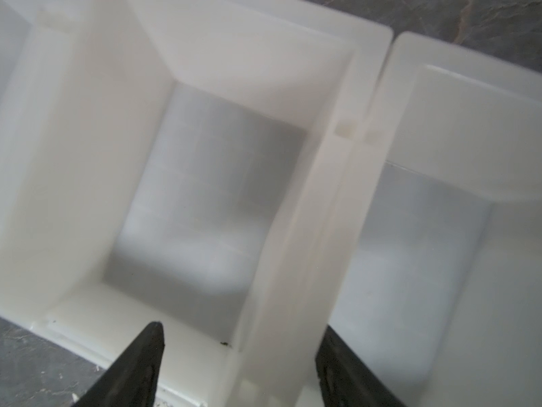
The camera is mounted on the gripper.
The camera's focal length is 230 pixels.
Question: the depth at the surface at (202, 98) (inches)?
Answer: 6 inches

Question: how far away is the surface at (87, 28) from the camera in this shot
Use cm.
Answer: 9 centimeters

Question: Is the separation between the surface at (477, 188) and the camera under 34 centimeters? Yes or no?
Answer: Yes

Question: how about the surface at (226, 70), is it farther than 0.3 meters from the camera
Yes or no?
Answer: No

